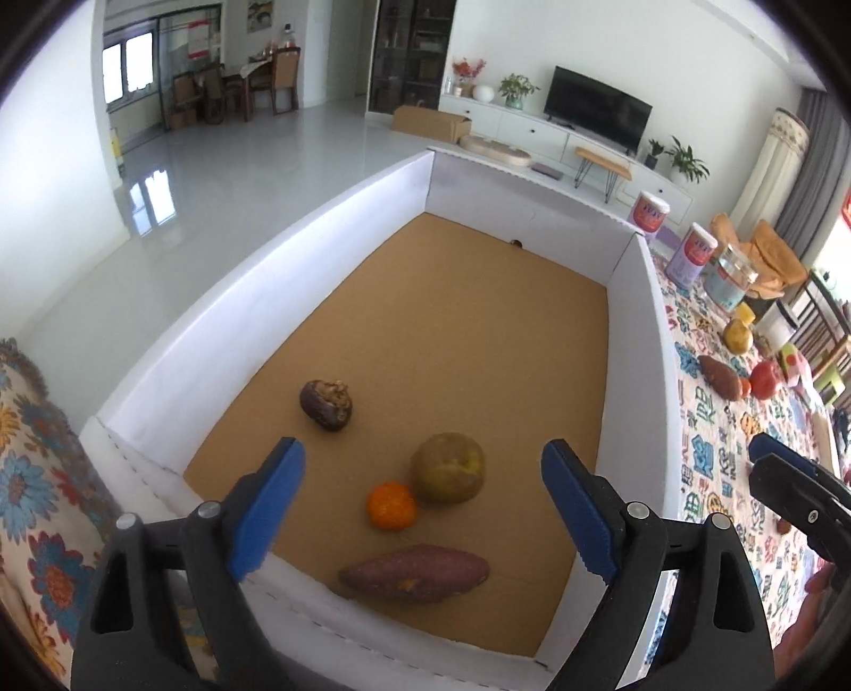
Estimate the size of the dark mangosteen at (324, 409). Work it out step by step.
Actual size ≈ 3.4 cm
Edges: (323, 429), (327, 381)
Size in the image = √((327 − 323)² + (429 − 381)²) = 48 px
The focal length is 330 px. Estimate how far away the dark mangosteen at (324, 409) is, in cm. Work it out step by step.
Depth = focal length × actual size / size in the image = 330 × 3.4 / 48 = 23.4 cm
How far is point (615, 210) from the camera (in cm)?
203.7
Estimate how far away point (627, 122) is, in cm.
180.2
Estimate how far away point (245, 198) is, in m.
1.553
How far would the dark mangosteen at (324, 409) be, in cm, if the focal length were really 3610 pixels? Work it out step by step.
Depth = focal length × actual size / size in the image = 3610 × 3.4 / 48 = 255.7 cm
